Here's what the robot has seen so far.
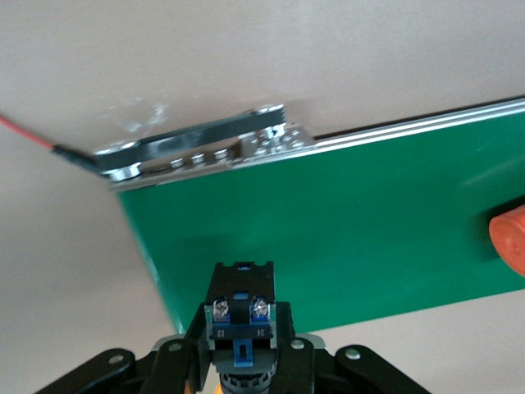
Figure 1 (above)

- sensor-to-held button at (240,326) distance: 13.0 cm
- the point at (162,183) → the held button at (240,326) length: 10.9 cm
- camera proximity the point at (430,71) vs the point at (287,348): the point at (287,348)
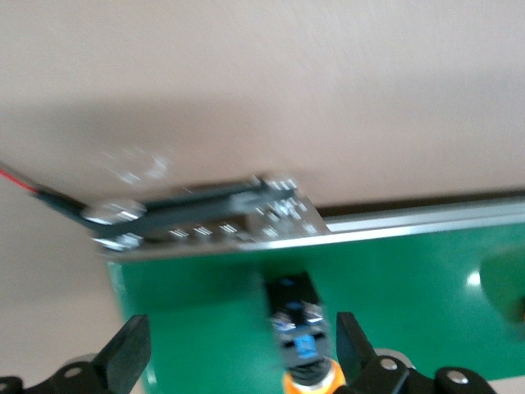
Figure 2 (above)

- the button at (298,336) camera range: 17.5 cm
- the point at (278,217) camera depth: 21.4 cm
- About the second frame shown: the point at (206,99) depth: 21.8 cm
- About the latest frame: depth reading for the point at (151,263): 18.5 cm
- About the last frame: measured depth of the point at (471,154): 26.0 cm
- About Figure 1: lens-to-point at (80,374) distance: 10.0 cm
